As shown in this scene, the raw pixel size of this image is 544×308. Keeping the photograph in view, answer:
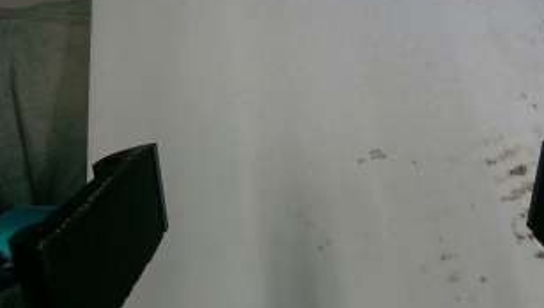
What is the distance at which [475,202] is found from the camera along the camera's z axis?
0.204m

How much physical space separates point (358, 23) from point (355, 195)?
4.53 inches

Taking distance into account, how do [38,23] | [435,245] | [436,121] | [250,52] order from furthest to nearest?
[38,23] → [250,52] → [436,121] → [435,245]

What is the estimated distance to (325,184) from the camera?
0.214 meters

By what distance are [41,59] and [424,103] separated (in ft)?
0.994

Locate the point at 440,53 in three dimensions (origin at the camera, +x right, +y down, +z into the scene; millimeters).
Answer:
(108, -64, 235)

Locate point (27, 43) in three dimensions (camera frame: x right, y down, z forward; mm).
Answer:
(-201, -92, 329)

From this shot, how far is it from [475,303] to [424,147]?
8.5 centimetres

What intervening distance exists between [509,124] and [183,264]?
0.201 meters

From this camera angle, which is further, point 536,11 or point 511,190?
point 536,11

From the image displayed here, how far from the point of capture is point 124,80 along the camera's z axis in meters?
0.245

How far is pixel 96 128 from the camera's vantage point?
0.235 m

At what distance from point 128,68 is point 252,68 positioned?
0.078 meters

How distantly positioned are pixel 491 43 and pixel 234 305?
0.221m

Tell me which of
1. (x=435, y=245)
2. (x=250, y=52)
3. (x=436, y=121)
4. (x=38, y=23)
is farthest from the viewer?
(x=38, y=23)

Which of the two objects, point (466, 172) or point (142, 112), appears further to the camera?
point (142, 112)

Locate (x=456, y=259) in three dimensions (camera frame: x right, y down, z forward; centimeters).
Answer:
(9.6, 5.5, 19.6)

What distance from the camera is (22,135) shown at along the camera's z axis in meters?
0.328

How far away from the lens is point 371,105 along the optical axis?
0.227m

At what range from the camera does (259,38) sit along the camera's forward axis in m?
0.247

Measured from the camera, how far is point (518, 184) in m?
0.205

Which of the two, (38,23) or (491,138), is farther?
(38,23)

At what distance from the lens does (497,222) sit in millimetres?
200
